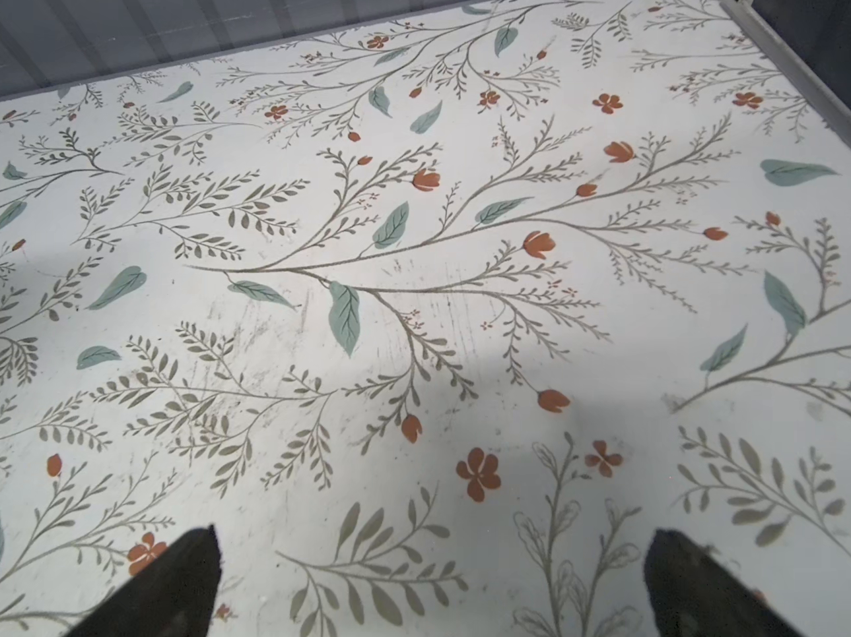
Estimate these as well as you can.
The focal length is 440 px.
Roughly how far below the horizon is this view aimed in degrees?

58°

